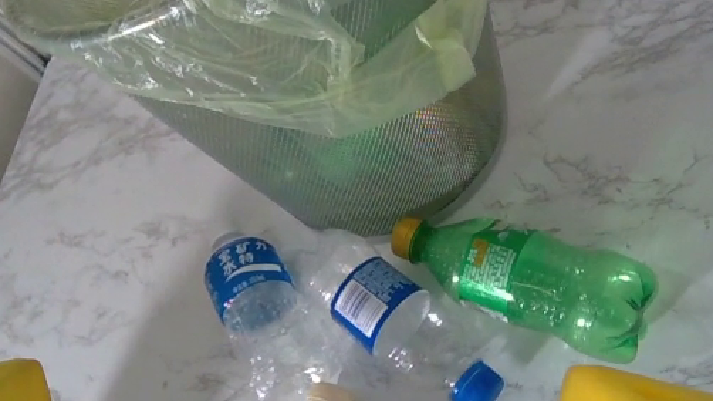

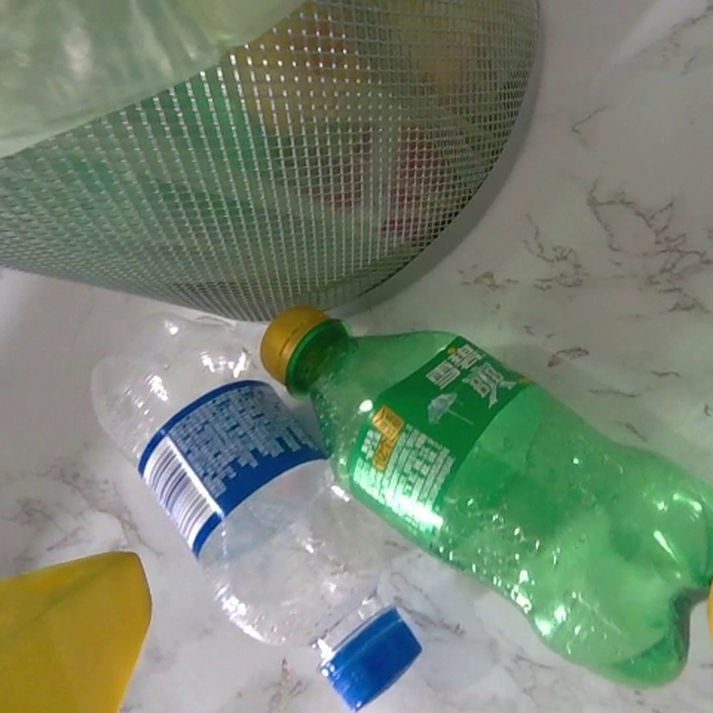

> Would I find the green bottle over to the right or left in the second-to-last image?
right
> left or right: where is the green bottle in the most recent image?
right
